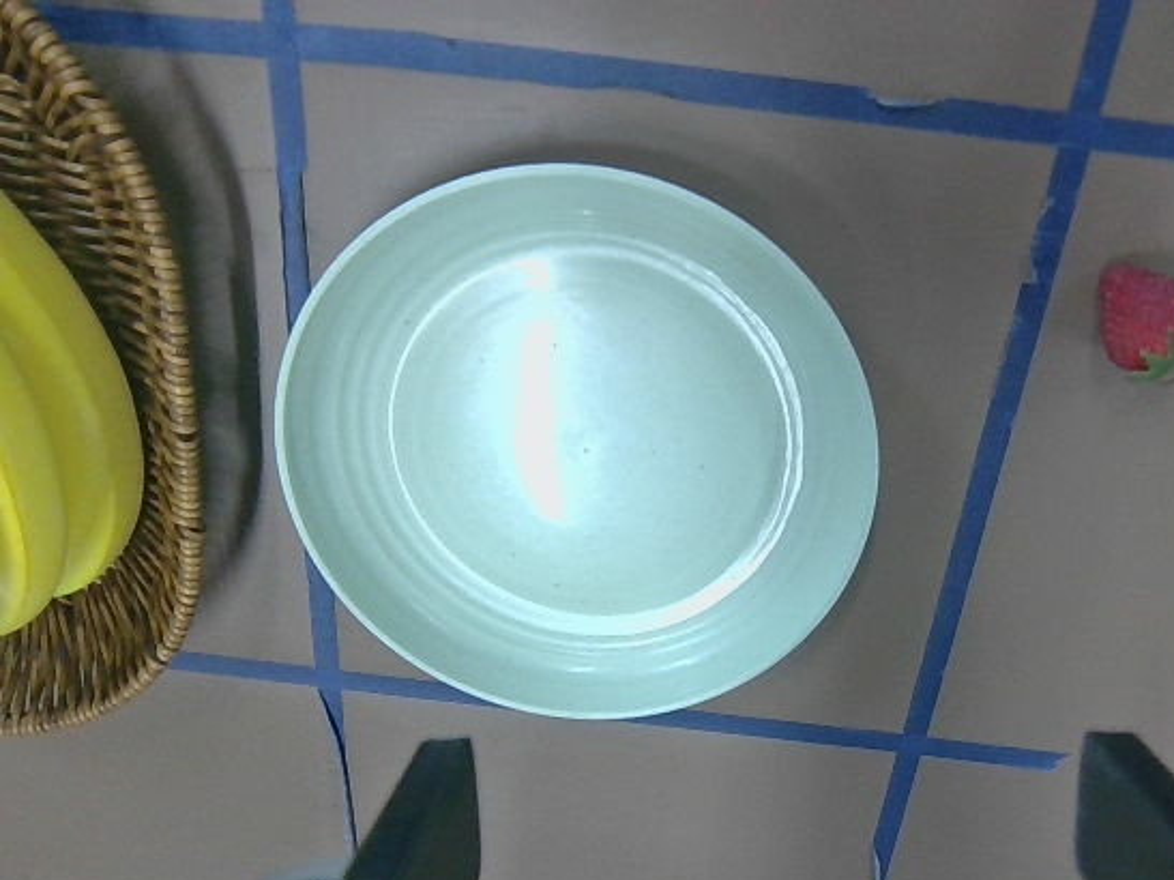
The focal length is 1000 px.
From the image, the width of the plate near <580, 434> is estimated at 19.1 cm.
